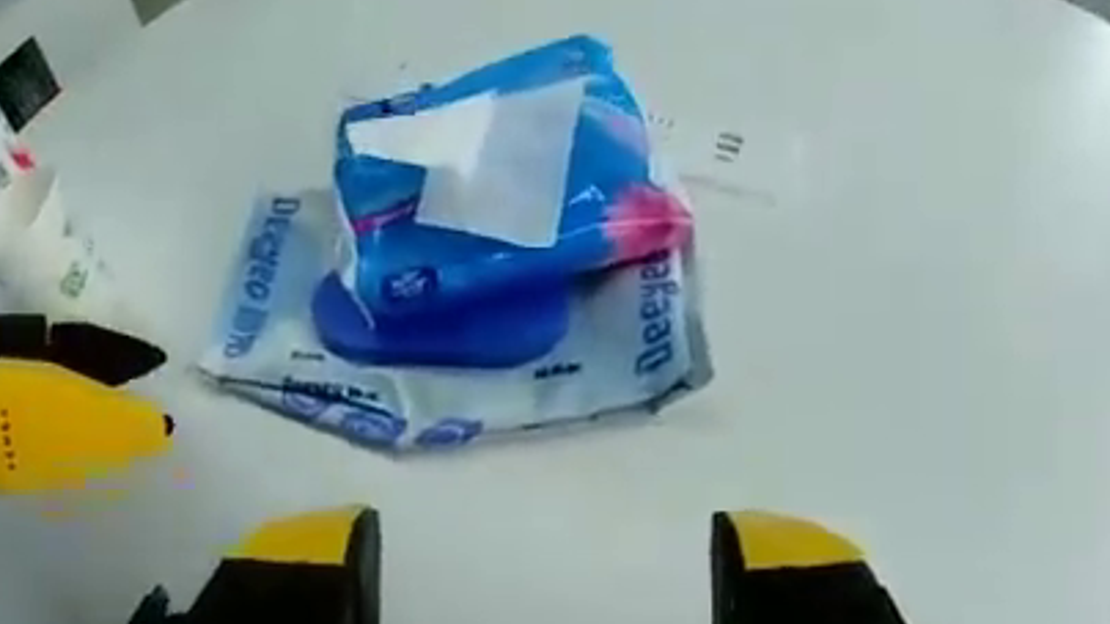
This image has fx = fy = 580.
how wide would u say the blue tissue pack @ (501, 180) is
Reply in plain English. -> I'd put it at 3.4 inches.
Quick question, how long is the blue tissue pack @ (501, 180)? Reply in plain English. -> Best guess, 4.9 inches.
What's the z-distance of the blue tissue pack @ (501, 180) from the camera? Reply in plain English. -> The blue tissue pack @ (501, 180) sits about 8.3 inches away.
